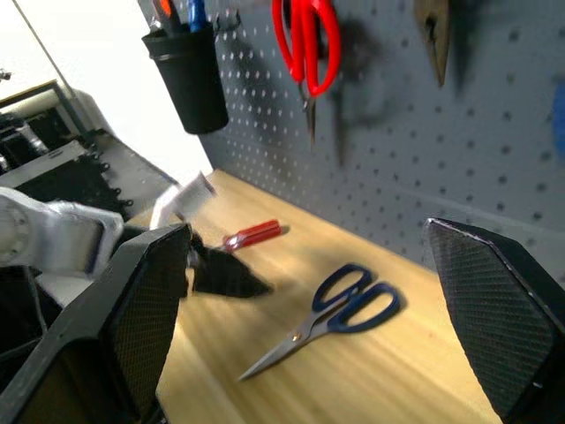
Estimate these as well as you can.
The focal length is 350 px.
* **nearest to cam (point (479, 99)|the red-handled screwdriver at (253, 235)):** point (479, 99)
* **distance from camera to point (390, 246):** 41.1 centimeters
* **point (369, 367) depth value:** 30.8 centimeters
* **point (281, 26) depth from viewpoint:** 29.9 centimeters
* **lens-to-point (223, 164) distance:** 72.4 centimeters
